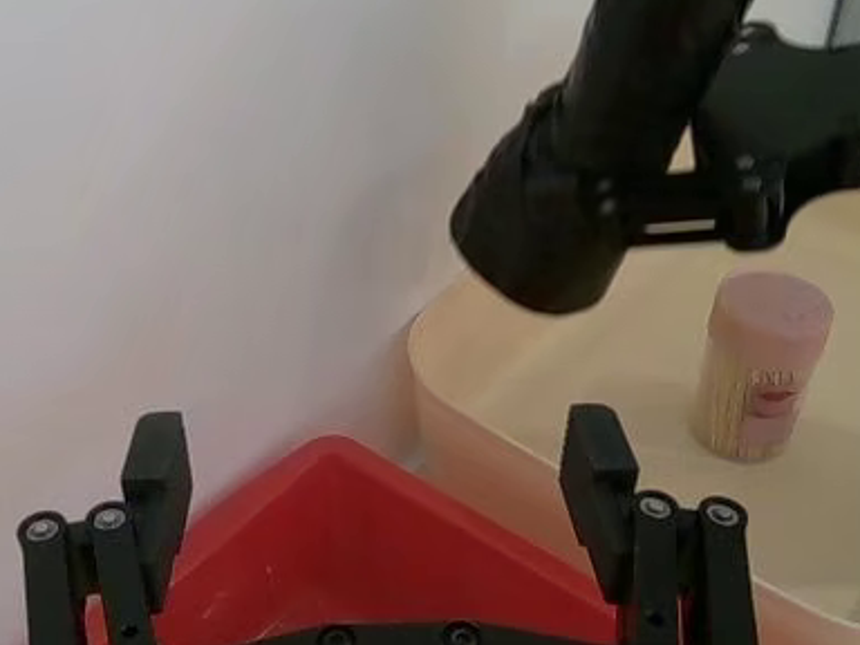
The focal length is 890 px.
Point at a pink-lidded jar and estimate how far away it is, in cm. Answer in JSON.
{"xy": [769, 325], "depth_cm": 39.1}
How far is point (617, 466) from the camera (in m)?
0.149
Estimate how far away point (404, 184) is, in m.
0.368
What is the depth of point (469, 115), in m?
0.386
